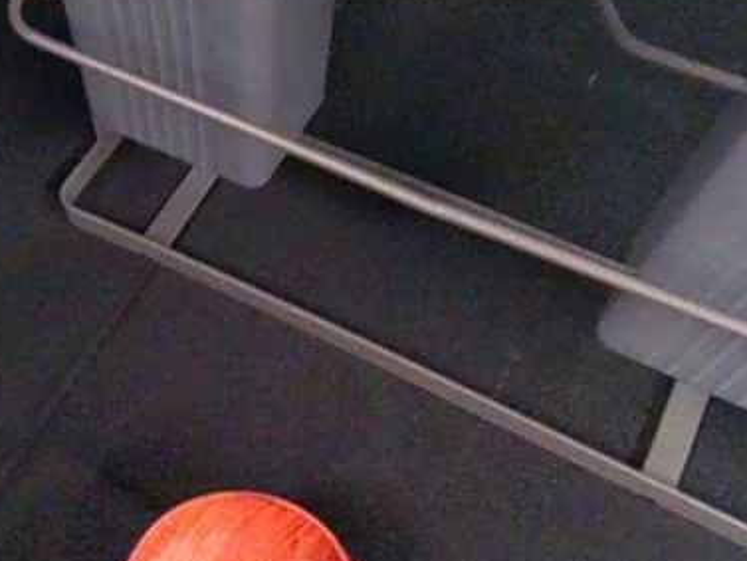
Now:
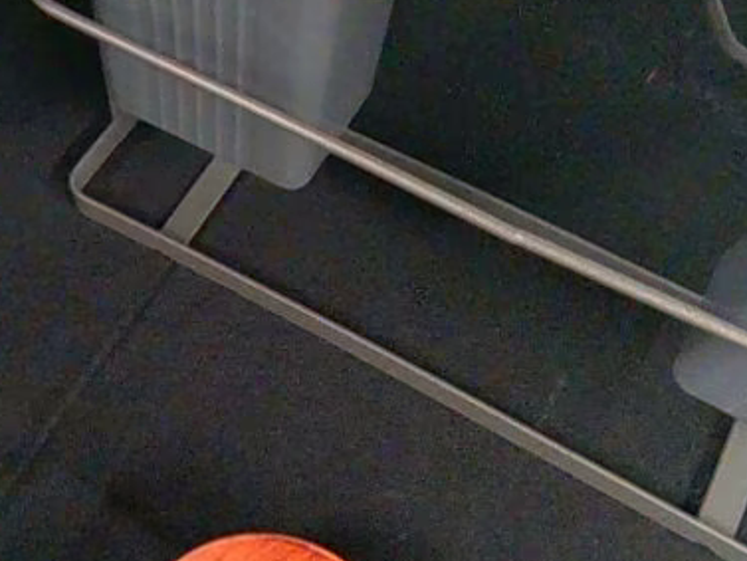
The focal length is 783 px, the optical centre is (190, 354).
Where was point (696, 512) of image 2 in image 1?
[640, 466]
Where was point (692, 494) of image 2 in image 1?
[636, 450]
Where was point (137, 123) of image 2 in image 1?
[121, 141]
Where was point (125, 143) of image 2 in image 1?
[112, 160]
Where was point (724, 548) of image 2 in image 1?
[667, 498]
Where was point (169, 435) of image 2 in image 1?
[154, 416]
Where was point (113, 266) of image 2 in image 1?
[101, 269]
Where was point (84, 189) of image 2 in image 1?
[74, 201]
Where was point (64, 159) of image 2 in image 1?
[56, 177]
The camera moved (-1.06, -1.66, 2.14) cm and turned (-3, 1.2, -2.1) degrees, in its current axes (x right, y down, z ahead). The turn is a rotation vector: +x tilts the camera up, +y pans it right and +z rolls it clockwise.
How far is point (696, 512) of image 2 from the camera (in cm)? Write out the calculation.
In image 1: (640, 466)
Lens distortion: small
Corrected for the turn = (640, 466) rotated by (3, -1.2, 2.1) degrees = (612, 439)
Shift in x = 612 - 696 = -84 px
Pixels from centre = 612 - 190 = 422 px
Depth = (focal length * move right - pixels from centre * move ahead) / shift = (783 * (-1.06) - 422 * 2.14) / (-84) = (-829.98 - 903.08) / (-84) = -1733.06 / (-84) = 20.6 cm
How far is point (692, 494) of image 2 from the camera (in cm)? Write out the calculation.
In image 1: (636, 450)
Lens distortion: small
Corrected for the turn = (636, 450) rotated by (3, -1.2, 2.1) degrees = (609, 423)
Shift in x = 609 - 692 = -83 px
Pixels from centre = 609 - 190 = 419 px
Depth = (focal length * move right - pixels from centre * move ahead) / shift = (783 * (-1.06) - 419 * 2.14) / (-83) = (-829.98 - 896.66) / (-83) = -1726.64 / (-83) = 20.8 cm
